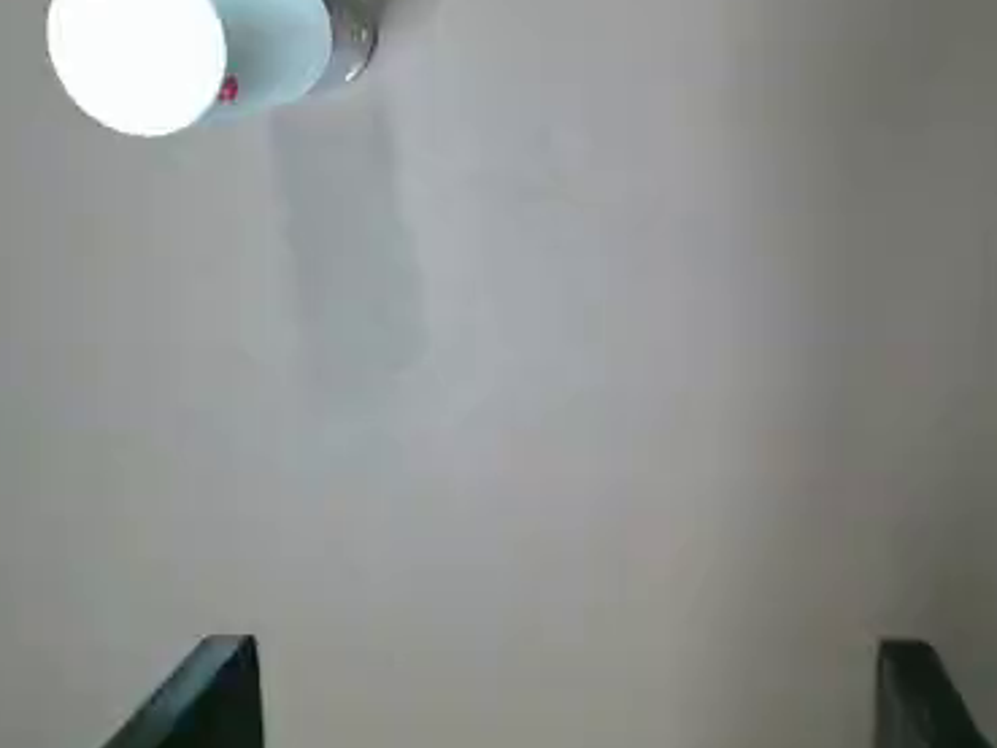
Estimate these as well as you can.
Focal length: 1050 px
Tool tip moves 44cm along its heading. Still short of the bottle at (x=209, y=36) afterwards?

Nope.

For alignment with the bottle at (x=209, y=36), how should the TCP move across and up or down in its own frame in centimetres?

Left by 13.1cm / up by 11.7cm.

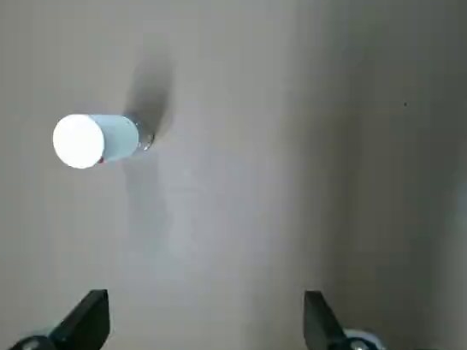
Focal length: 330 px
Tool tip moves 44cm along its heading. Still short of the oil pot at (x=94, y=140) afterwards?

Nope.

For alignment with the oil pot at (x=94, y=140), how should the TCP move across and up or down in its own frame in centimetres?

Left by 14.0cm / up by 7.5cm.

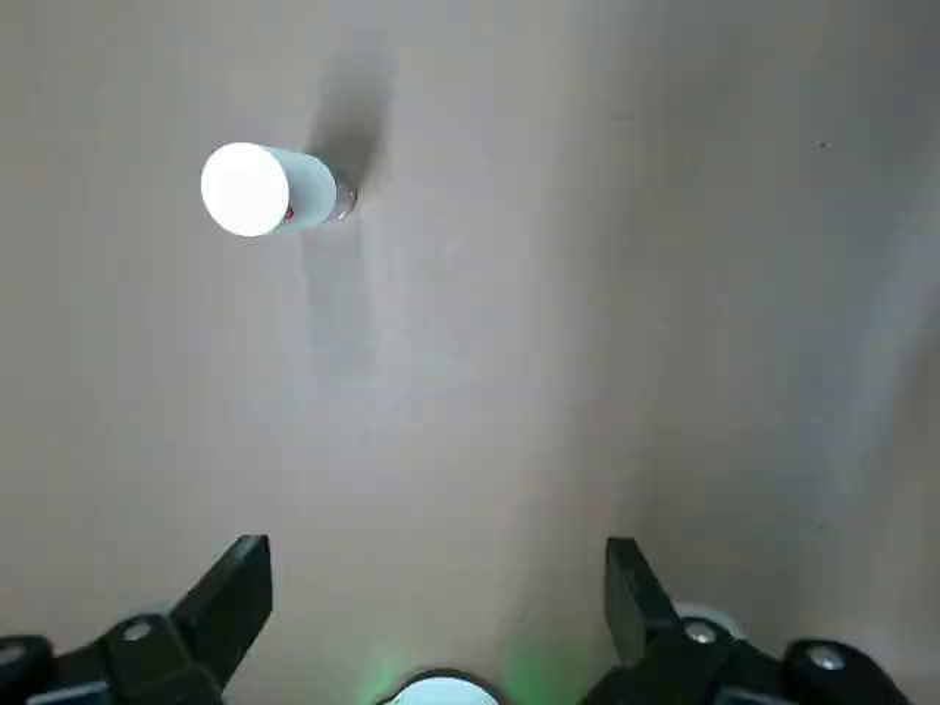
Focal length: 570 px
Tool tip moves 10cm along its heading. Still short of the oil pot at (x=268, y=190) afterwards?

Yep.

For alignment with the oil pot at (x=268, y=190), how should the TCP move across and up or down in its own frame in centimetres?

Left by 13.0cm / up by 13.4cm.

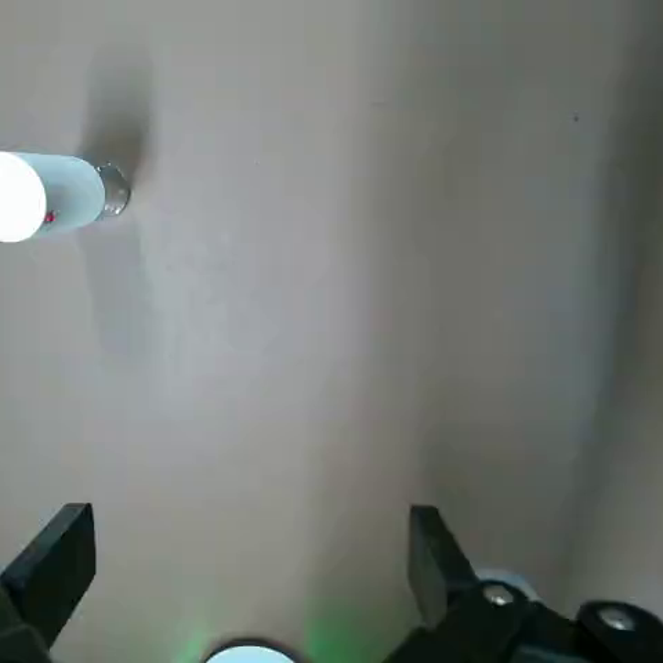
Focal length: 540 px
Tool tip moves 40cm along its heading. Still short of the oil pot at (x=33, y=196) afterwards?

Nope.

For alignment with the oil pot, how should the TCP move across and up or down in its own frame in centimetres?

Left by 16.3cm / up by 12.0cm.

